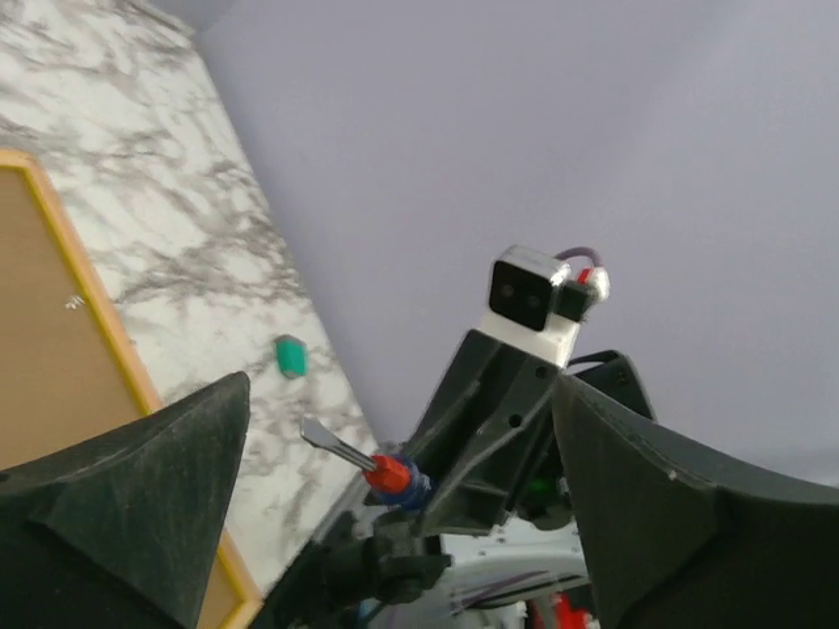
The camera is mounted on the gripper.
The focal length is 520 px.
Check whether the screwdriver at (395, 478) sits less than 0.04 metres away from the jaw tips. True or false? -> False
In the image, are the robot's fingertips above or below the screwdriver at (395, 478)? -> Above
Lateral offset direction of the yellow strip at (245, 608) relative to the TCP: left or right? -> Left
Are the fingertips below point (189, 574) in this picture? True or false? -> False
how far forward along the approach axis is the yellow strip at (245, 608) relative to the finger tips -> About 0.011 metres
